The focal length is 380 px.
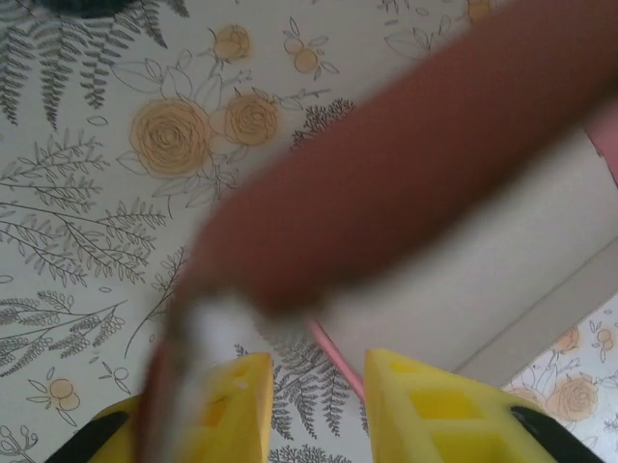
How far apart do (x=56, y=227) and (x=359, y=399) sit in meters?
0.183

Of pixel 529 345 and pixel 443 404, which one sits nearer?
pixel 443 404

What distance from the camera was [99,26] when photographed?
0.604 ft

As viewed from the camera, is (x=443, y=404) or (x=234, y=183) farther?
(x=234, y=183)

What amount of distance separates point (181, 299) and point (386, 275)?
0.110 metres

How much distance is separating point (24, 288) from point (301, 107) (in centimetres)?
16.7

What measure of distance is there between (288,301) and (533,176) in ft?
0.513

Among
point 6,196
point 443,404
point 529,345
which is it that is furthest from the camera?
point 529,345

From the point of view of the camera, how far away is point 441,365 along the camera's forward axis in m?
0.214

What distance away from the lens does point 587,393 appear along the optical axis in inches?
8.99

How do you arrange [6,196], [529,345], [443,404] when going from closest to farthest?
[443,404] < [6,196] < [529,345]

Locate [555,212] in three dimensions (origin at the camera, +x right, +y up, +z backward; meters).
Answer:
(0.144, 0.011, -0.220)

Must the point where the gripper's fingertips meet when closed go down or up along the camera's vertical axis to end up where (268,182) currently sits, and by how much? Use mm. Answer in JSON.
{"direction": "up", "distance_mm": 60}

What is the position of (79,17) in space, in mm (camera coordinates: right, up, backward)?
(-114, 105, -182)

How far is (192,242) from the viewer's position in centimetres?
19.4

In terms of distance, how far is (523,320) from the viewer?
221 mm

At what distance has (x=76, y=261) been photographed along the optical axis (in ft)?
0.614

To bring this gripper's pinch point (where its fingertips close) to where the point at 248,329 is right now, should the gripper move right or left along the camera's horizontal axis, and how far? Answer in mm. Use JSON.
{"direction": "left", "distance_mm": 36}

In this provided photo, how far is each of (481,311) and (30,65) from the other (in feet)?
0.883

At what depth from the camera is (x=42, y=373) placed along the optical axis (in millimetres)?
187

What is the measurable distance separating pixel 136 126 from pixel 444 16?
6.94 inches

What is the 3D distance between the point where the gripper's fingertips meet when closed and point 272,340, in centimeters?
11.3

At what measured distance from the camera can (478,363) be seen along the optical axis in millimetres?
218

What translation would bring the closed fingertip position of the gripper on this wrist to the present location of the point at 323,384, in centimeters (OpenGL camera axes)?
(0.4, -4.9, -11.2)

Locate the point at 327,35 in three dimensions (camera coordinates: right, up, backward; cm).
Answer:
(0.8, 10.5, -19.9)

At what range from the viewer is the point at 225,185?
195 millimetres

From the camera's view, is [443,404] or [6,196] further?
[6,196]
